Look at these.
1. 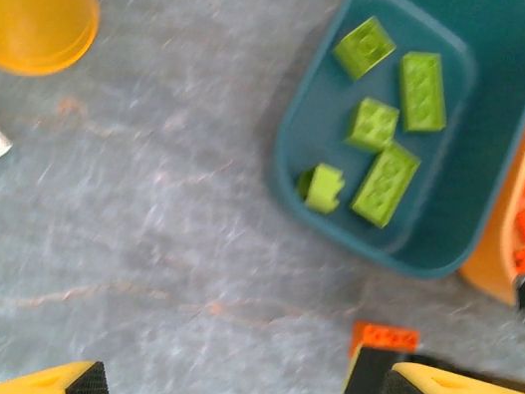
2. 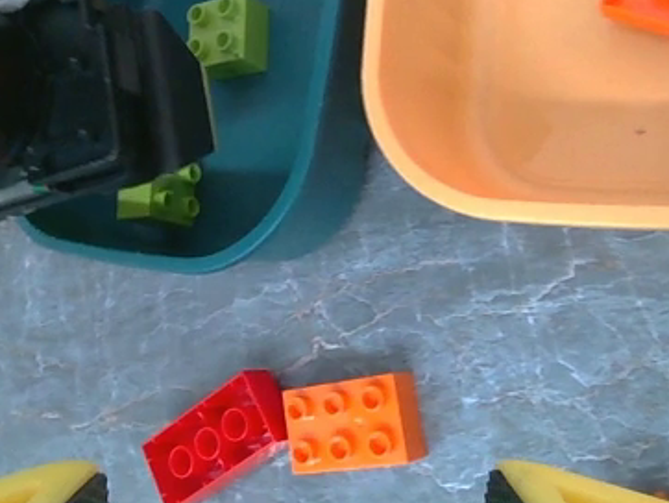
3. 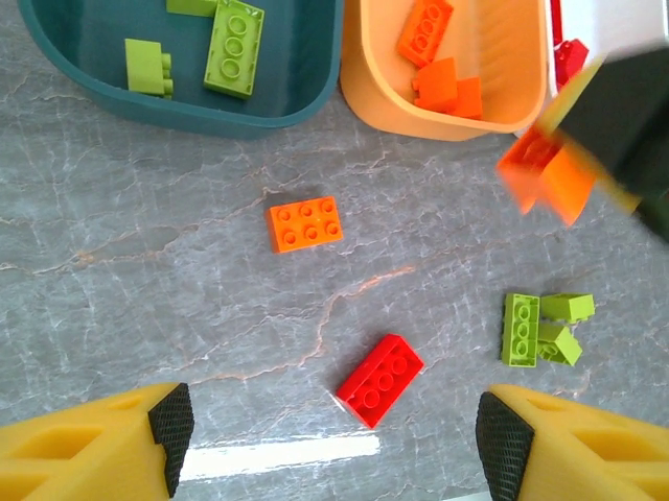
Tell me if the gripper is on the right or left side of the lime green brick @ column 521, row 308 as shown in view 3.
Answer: left
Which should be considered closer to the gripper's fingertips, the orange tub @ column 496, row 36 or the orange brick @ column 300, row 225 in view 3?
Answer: orange brick
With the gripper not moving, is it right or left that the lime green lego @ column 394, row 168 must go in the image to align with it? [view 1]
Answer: left
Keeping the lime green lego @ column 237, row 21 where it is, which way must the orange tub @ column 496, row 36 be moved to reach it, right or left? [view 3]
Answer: left
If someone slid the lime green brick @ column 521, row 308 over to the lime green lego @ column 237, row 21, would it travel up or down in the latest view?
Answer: up
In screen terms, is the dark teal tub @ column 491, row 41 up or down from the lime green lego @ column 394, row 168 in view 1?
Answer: up
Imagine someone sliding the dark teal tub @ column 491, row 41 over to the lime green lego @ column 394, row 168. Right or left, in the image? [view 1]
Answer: left
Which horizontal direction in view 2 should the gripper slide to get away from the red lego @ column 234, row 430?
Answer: right
